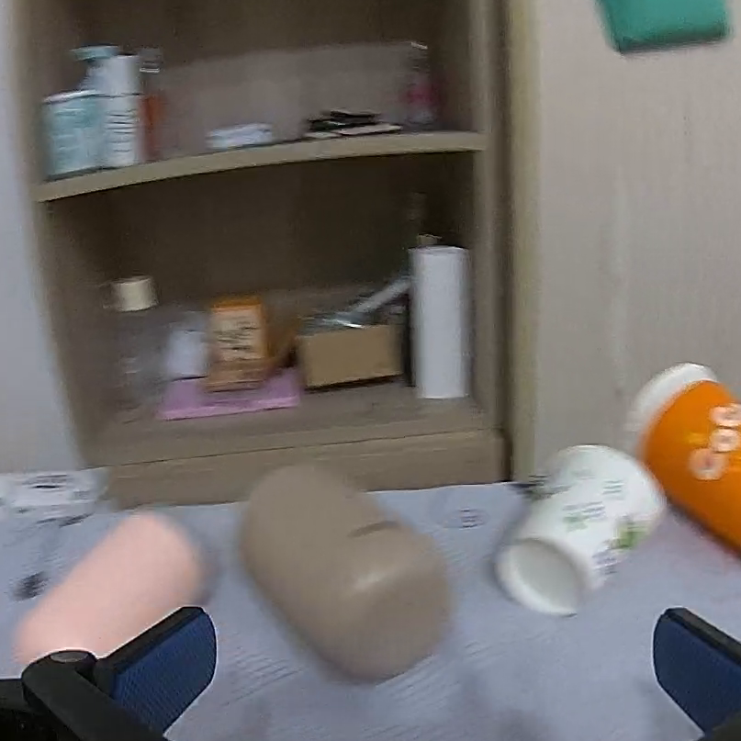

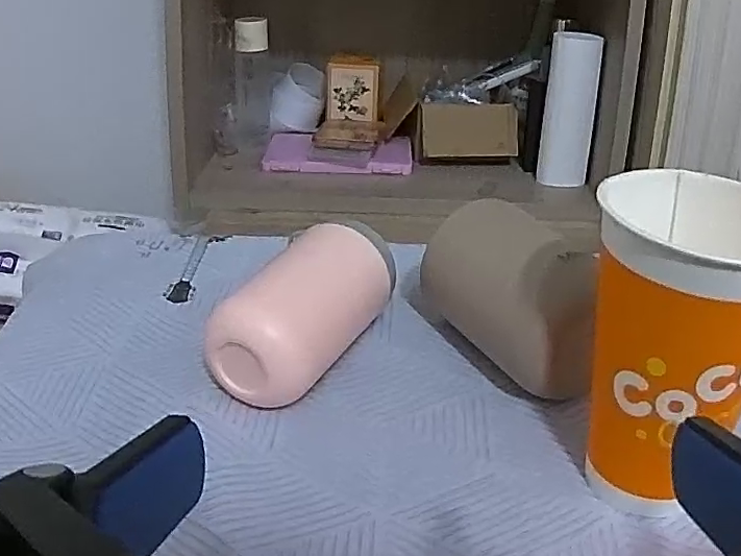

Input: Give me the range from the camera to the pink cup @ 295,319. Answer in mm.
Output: 363
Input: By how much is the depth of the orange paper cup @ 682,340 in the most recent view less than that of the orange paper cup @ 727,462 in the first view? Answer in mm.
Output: 114
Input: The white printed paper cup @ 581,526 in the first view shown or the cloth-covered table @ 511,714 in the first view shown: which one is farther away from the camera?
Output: white printed paper cup
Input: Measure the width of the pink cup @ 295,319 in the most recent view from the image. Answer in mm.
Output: 60
